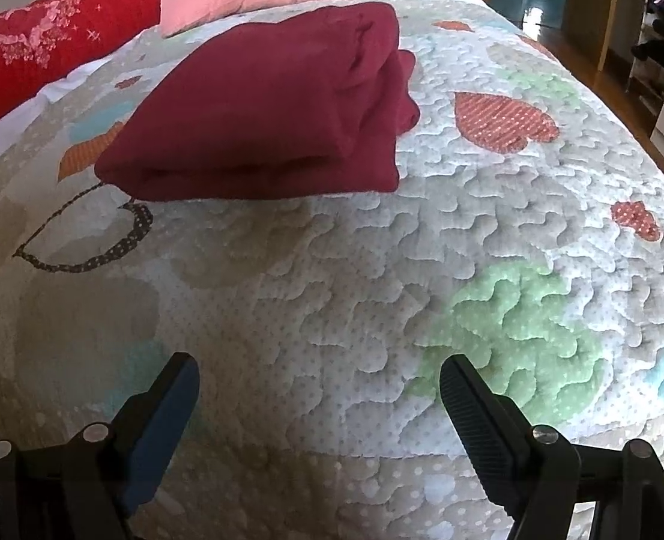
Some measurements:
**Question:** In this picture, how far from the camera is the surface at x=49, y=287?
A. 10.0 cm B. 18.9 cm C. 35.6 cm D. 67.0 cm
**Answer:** B

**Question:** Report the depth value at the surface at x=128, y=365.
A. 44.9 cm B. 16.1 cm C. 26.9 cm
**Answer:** B

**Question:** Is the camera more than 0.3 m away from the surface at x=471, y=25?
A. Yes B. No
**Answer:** A

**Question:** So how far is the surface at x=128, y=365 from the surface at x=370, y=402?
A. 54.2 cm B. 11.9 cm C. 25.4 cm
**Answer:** B

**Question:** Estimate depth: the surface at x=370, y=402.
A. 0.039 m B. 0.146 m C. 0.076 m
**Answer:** B

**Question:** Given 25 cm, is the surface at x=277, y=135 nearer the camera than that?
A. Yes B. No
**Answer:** A

